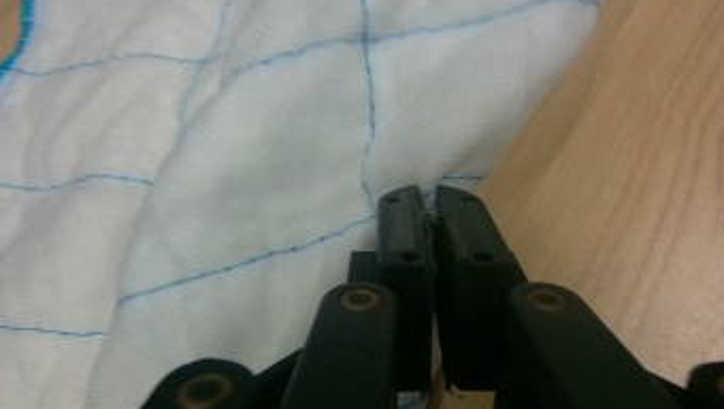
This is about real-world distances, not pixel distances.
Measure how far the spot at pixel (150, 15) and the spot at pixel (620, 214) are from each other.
About 17.5cm.
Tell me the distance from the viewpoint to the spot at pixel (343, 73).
About 9.9cm.
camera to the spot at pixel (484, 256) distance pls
About 7.5cm.
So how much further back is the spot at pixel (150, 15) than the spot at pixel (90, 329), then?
About 4.1cm.
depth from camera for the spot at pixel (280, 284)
About 9.6cm.
